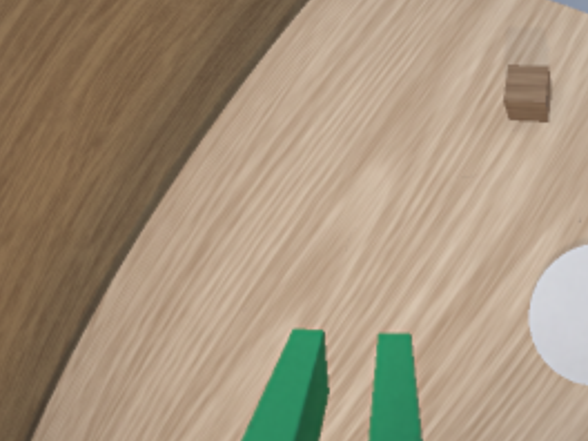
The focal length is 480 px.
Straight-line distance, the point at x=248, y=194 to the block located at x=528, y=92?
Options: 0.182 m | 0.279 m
0.279 m
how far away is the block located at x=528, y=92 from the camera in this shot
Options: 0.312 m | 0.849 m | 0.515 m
0.312 m
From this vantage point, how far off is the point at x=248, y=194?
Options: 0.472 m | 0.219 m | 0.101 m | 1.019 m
0.472 m
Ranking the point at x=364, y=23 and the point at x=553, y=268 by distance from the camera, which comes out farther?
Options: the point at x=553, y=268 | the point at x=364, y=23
the point at x=364, y=23
